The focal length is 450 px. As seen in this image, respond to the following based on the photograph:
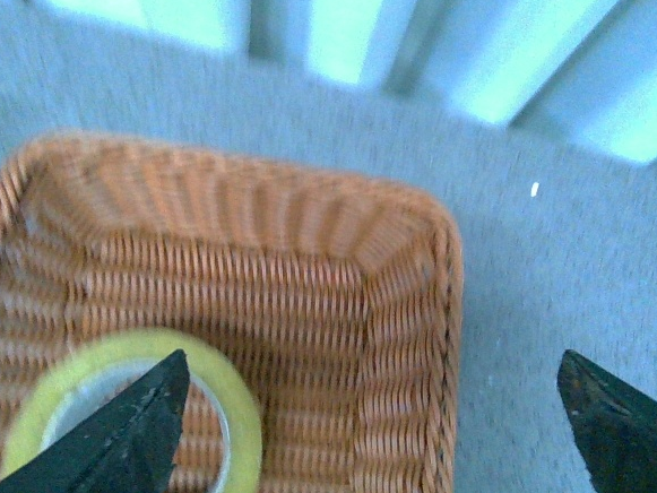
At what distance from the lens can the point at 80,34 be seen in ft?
1.126

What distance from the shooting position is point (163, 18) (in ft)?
1.098

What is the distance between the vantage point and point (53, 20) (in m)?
0.344

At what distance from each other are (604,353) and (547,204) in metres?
0.119

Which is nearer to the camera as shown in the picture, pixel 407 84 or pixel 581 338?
pixel 581 338

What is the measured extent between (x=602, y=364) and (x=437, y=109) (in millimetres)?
230

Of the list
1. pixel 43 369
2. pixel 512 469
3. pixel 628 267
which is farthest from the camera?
pixel 628 267

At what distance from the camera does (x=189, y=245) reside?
0.927 ft

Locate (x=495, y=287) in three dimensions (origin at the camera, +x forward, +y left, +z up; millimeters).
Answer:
(323, -120, -30)

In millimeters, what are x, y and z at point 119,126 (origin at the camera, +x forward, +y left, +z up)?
(318, 148, 85)

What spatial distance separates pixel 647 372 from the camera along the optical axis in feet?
1.042

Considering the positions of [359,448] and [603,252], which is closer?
[359,448]

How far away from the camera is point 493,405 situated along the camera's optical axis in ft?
0.957

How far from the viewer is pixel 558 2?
0.273 meters

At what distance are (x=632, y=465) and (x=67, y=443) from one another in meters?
0.095

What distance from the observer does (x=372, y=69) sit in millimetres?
346

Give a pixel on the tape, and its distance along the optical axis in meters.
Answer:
[245, 418], 0.209 meters

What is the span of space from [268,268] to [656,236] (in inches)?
12.33
